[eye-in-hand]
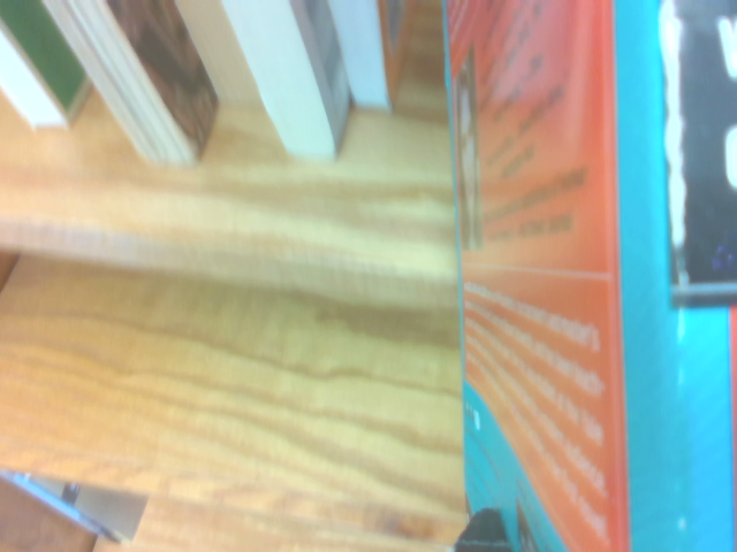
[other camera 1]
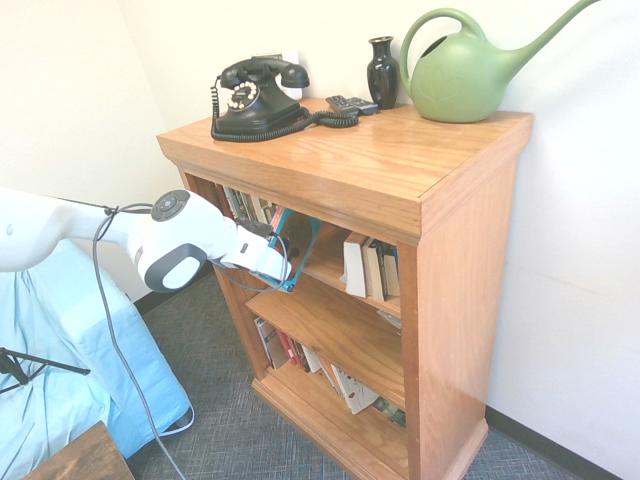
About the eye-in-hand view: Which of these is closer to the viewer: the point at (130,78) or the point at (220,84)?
point at (130,78)
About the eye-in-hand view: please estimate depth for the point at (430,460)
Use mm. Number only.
520
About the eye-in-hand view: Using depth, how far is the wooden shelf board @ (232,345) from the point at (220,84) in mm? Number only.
372
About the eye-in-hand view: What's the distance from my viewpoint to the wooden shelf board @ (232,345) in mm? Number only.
578
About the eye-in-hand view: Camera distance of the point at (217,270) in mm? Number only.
218
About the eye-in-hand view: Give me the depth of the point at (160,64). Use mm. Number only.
202
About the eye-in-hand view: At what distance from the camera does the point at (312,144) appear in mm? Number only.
220
